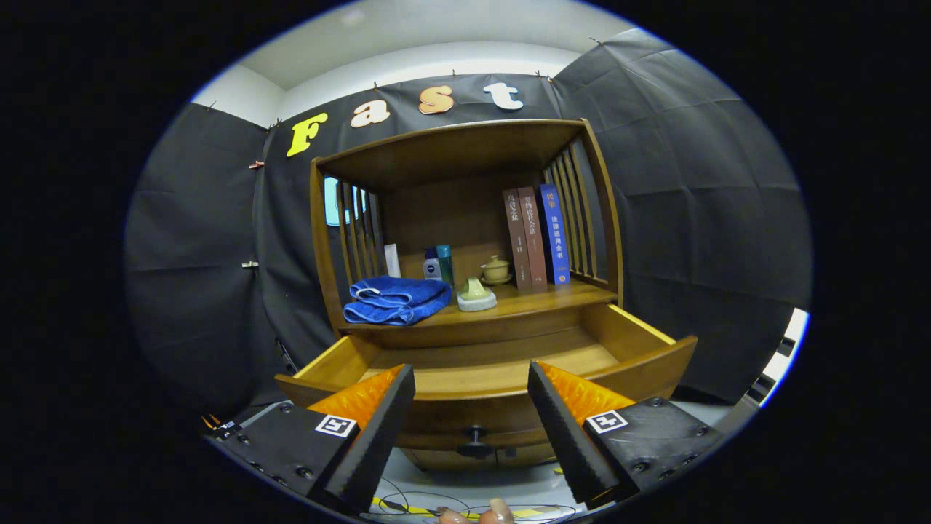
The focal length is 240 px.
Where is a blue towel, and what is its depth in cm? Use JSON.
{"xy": [398, 300], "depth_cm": 42.8}
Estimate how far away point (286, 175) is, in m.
0.927
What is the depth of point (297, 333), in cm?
106.8
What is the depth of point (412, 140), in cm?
36.0
